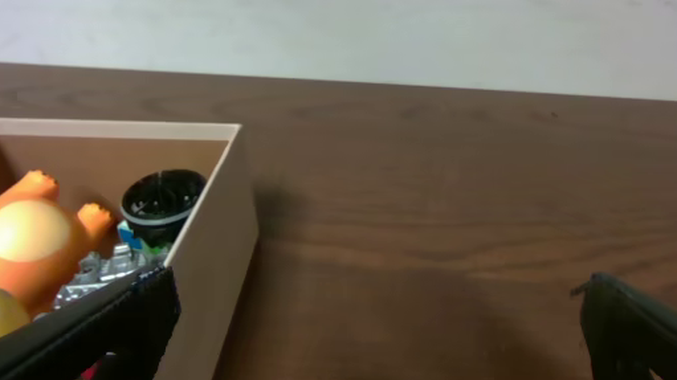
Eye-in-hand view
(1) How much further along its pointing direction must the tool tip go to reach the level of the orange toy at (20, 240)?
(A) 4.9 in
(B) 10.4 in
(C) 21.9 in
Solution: A
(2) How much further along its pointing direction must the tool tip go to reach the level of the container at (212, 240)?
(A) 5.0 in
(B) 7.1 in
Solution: A
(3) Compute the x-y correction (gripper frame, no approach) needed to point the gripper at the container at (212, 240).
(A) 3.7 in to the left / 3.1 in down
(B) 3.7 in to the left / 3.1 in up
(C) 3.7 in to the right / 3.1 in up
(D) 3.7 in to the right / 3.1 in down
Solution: A
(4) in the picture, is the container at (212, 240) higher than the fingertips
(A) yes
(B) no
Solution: A
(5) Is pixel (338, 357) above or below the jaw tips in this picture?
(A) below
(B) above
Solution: A
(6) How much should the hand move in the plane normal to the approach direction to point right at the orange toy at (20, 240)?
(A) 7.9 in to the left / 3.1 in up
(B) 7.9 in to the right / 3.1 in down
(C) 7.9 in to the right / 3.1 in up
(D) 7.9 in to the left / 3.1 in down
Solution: D
